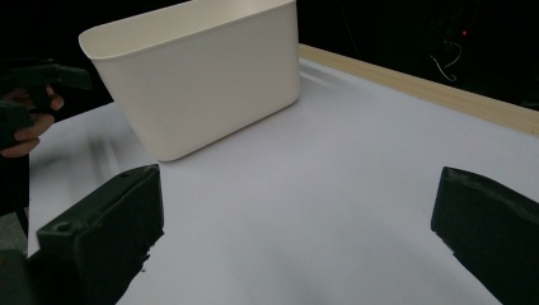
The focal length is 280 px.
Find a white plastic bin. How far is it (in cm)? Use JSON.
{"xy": [195, 60], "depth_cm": 29.9}
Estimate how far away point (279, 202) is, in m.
0.282
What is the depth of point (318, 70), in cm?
49.9
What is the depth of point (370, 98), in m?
0.403
